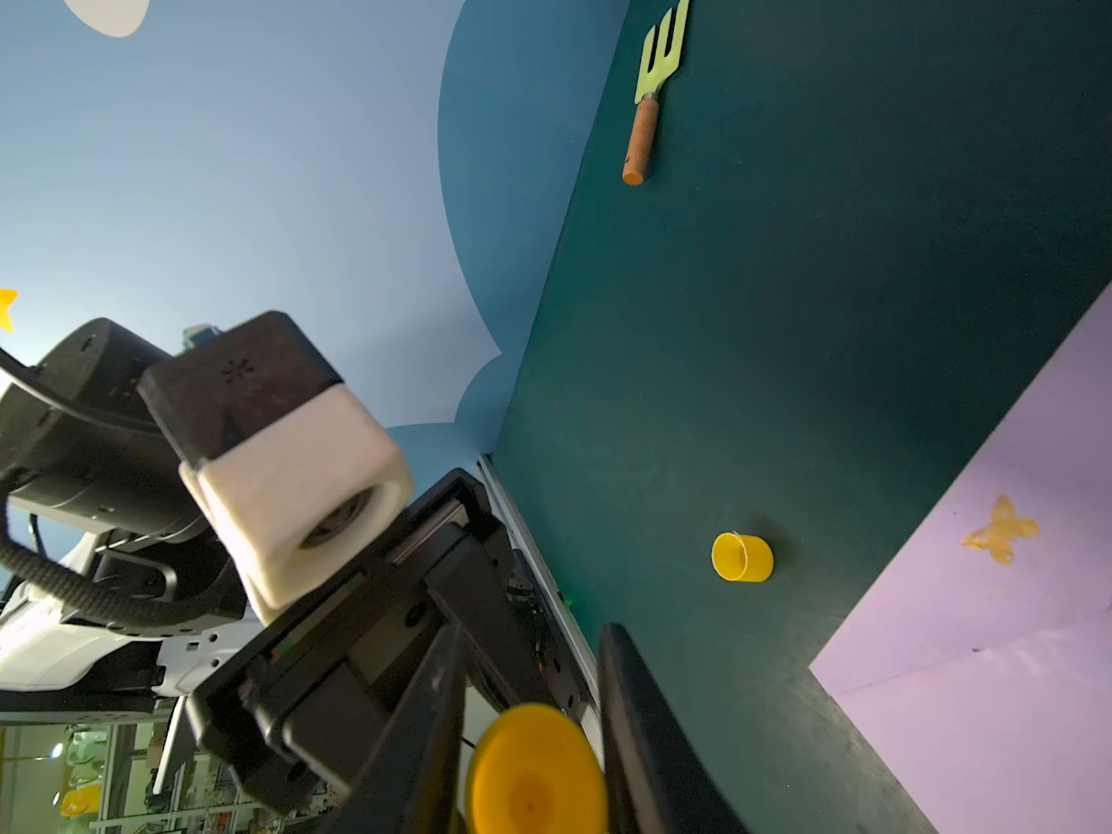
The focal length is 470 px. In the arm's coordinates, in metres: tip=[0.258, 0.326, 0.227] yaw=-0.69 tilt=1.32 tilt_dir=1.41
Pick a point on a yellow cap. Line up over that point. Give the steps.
Yellow cap: at (534, 774)
Where the gripper would land: (1036, 674)
Offset right in the image: about 0.015 m (measured in the arm's xy plane; from this camera angle, the point appears left of the landing spot)
Offset up in the image: about -0.015 m
Image right, in the arm's axes = (cos(yaw), sin(yaw)) = (cos(-0.69), sin(-0.69)) = (0.771, -0.637)
Image up, in the arm's axes = (-sin(yaw), cos(yaw)) = (0.637, 0.771)
Move = offset right * image right + offset up * image up = 0.015 * (0.771, -0.637) + (-0.015) * (0.637, 0.771) = (0.002, -0.021) m
Goal = tip + move = (0.258, 0.326) + (0.002, -0.021) = (0.260, 0.305) m
Length of the move = sqrt(0.002^2 + (-0.021)^2) = 0.021 m
Already lined up (within 0.02 m)? 0.021 >= 0.02, so no
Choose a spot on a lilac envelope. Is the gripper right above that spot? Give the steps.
Lilac envelope: at (1001, 664)
Where the gripper would land: (1036, 674)
Offset right in the image: about -0.009 m
Offset up in the image: about 0.003 m
Image right, in the arm's axes = (cos(yaw), sin(yaw)) = (cos(-0.69), sin(-0.69)) = (0.771, -0.637)
Image up, in the arm's axes = (-sin(yaw), cos(yaw)) = (0.637, 0.771)
Move = offset right * image right + offset up * image up = -0.009 * (0.771, -0.637) + 0.003 * (0.637, 0.771) = (-0.005, 0.008) m
Goal = tip + move = (0.258, 0.326) + (-0.005, 0.008) = (0.253, 0.334) m
Length of the move = sqrt((-0.005)^2 + 0.008^2) = 0.009 m
Lined up (within 0.02 m)? 0.009 < 0.02, so yes
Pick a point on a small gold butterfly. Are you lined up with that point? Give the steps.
Small gold butterfly: at (1006, 528)
Where the gripper would land: (1036, 674)
Offset right in the image: about 0.013 m (measured in the arm's xy plane; from this camera angle, the point appears left of the landing spot)
Offset up in the image: about 0.049 m
Image right, in the arm's axes = (cos(yaw), sin(yaw)) = (cos(-0.69), sin(-0.69)) = (0.771, -0.637)
Image up, in the arm's axes = (-sin(yaw), cos(yaw)) = (0.637, 0.771)
Move = offset right * image right + offset up * image up = 0.013 * (0.771, -0.637) + 0.049 * (0.637, 0.771) = (0.041, 0.029) m
Goal = tip + move = (0.258, 0.326) + (0.041, 0.029) = (0.299, 0.355) m
Length of the move = sqrt(0.041^2 + 0.029^2) = 0.050 m
Lined up (within 0.02 m)? 0.050 >= 0.02, so no
